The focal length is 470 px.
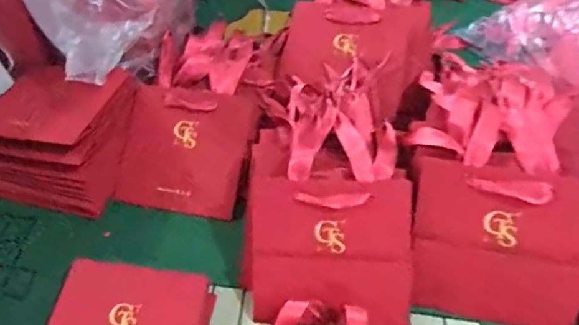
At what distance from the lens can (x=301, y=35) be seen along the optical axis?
56.7cm

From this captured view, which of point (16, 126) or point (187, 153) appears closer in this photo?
point (16, 126)

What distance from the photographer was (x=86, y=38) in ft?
1.386

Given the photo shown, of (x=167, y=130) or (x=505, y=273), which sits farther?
(x=167, y=130)

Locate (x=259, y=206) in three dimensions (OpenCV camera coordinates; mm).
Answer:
(-28, 41, 436)

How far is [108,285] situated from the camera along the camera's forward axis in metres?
0.434

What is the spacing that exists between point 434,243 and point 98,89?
0.370 m

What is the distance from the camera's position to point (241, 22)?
0.661 metres

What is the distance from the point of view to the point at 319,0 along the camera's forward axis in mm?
587

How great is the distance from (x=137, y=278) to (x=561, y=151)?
1.324 feet

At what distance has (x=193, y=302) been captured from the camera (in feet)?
1.409

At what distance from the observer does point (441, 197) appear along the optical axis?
1.439ft

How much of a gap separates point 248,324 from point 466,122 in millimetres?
277

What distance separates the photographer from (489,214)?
43.6cm

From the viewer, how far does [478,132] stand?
0.436 meters

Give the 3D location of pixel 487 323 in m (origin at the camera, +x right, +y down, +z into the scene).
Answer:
(0.174, 0.144, 0.453)

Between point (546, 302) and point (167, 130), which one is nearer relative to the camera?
point (546, 302)

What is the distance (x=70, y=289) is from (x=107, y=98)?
200 mm

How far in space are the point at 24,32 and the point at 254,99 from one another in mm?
300

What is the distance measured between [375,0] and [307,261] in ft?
1.131

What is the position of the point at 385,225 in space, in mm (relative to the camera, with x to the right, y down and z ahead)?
(84, 56, 435)
